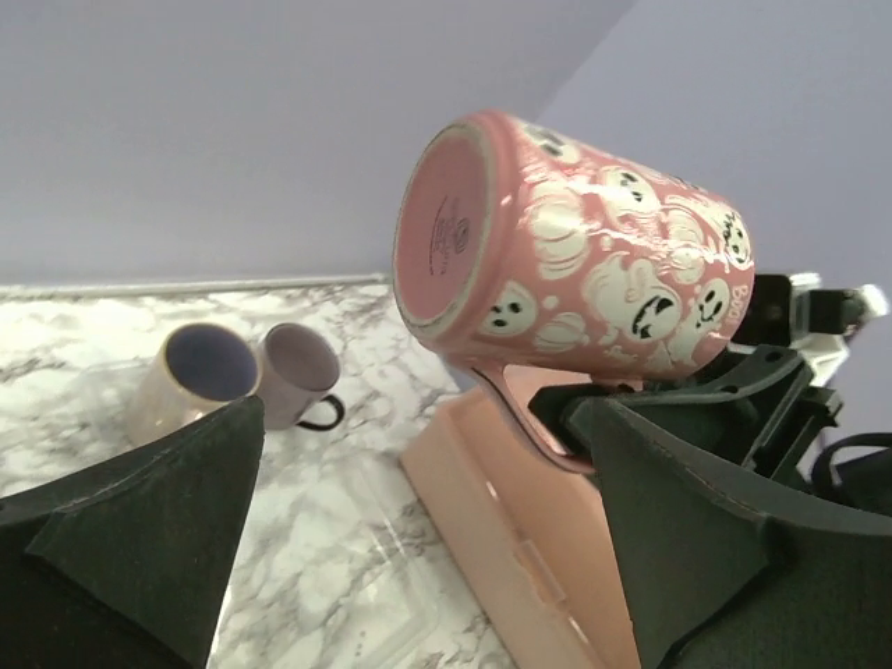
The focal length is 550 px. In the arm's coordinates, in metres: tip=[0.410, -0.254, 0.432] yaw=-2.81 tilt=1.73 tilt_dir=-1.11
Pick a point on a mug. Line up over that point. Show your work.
Mug: at (205, 368)
Where the gripper would land: below the picture
Offset right in the picture ≈ -0.037 m
Offset up in the picture ≈ 0.268 m
Picture right, in the arm's axes = (cos(yaw), sin(yaw)) = (cos(-2.81), sin(-2.81)) = (-0.946, -0.326)
Picture up, in the arm's axes = (-sin(yaw), cos(yaw)) = (0.326, -0.946)
Move = offset right × picture right + offset up × picture up = -0.037 × (-0.946, -0.326) + 0.268 × (0.326, -0.946) = (0.122, -0.241) m
Goal = tip + move = (0.410, -0.254) + (0.122, -0.241) = (0.532, -0.495) m
Distance to move = √(0.122² + (-0.241)²) = 0.270 m
Lined up already (within 0.02 m)? 0.270 ≥ 0.02, so no
